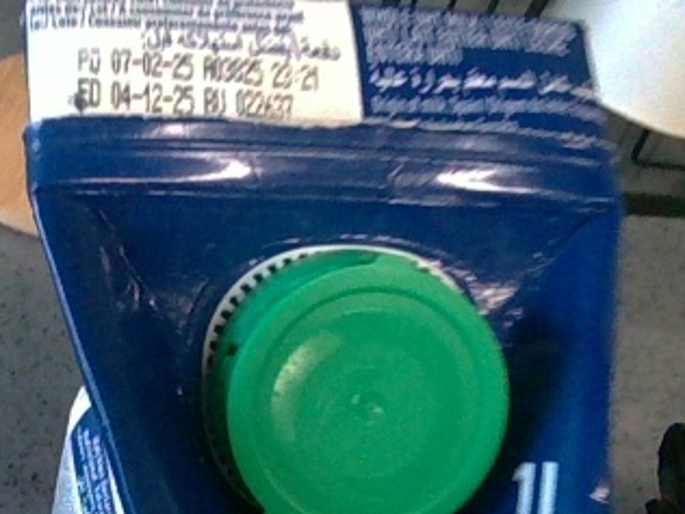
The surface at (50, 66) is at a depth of 8.5 cm.
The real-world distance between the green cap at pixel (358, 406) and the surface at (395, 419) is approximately 0.4 cm.
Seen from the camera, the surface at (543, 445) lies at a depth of 8.9 cm.
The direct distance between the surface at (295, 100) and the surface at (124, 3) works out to 2.2 cm.
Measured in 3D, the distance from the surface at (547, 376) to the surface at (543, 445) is 0.7 cm.
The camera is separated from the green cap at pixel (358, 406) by 8.3 cm.
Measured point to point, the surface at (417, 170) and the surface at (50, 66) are 3.9 cm apart.
